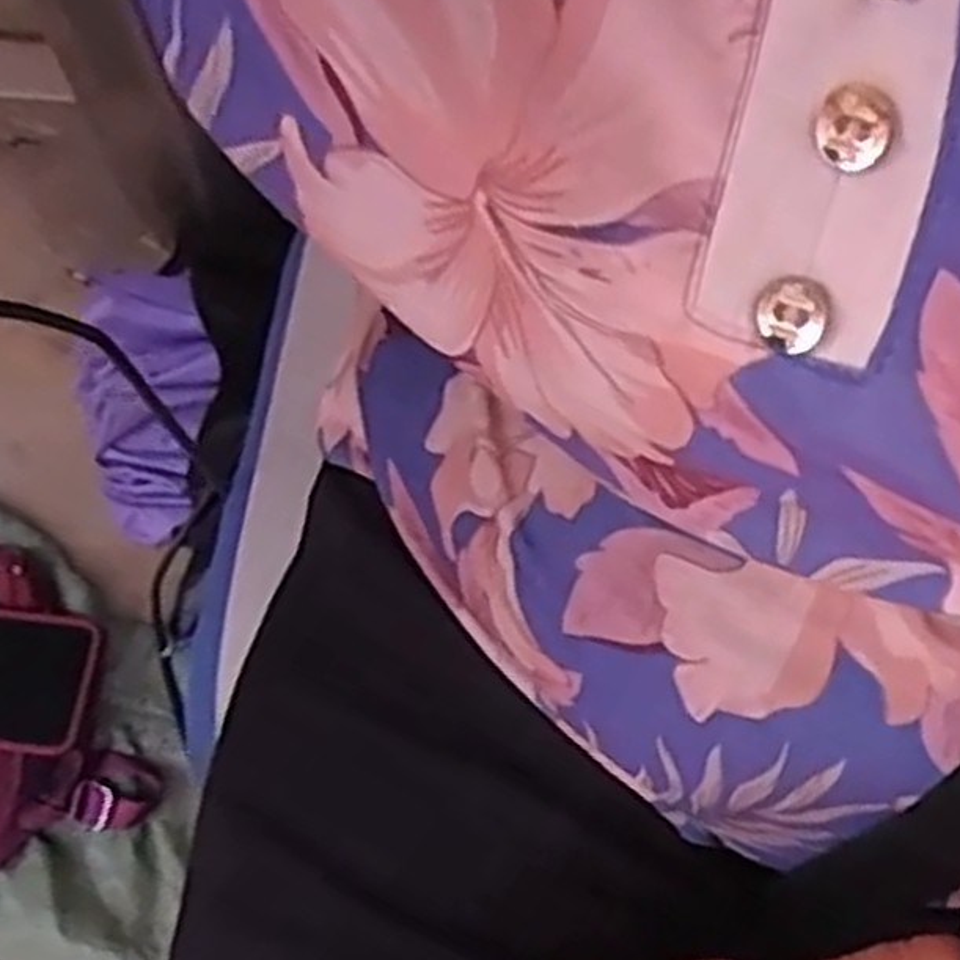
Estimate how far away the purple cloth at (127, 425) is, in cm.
79.7
